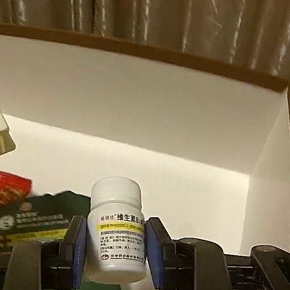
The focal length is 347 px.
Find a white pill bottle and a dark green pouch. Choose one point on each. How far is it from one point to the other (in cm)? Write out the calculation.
White pill bottle: at (117, 230), depth ≈ 12.8 cm
Dark green pouch: at (44, 221), depth ≈ 23.5 cm
Difference across the image ≈ 5.6 cm
Depth difference = 23.5 − 12.8 = 10.7 cm
Straight-line distance = √(difference across the image² + depth difference²) = √(5.6² + 10.7²) = 12.1 cm
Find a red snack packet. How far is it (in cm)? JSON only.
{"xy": [2, 188], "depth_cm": 26.0}
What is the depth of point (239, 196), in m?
0.291
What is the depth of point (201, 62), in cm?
24.1
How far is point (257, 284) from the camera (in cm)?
8.0
